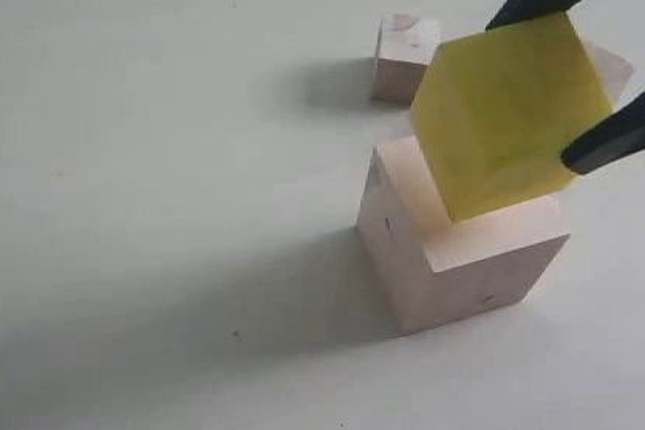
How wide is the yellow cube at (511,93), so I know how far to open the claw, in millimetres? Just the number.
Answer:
77
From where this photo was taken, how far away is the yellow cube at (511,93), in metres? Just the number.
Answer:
0.300
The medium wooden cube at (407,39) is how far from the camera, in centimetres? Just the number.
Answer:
48.5
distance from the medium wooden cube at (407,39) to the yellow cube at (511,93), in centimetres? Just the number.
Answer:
20.5
